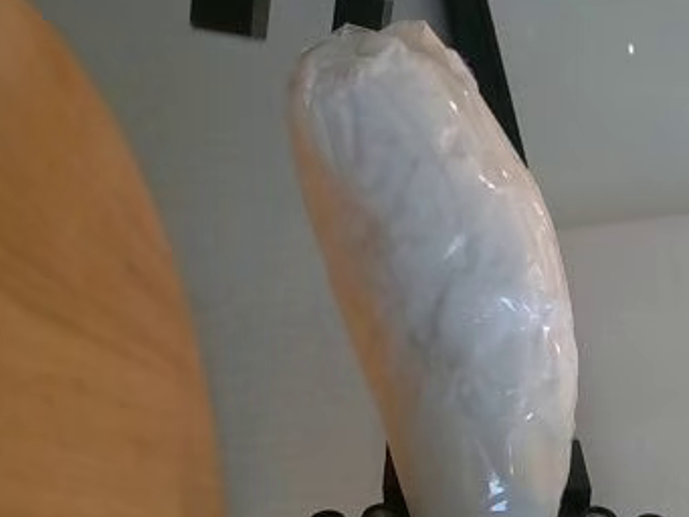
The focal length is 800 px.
1. Which is more close to camera, pixel (538, 513) or pixel (536, 154)?
pixel (538, 513)
2. Tell me the distance from the viewpoint to pixel (170, 348). Measure in centimeters. A rough figure will do. Say it as you would aloud.
fifty-five centimetres
3. Does pixel (574, 148) sit beyond the 200 centimetres mark from the camera?
no
4. Could you work out the distance between pixel (352, 263) and pixel (574, 148) in centimeters? A rough figure will do. Say it as you would aloud.
seventy-two centimetres
5. Need the farther of pixel (352, 263) and pixel (239, 118) from the camera.
pixel (239, 118)
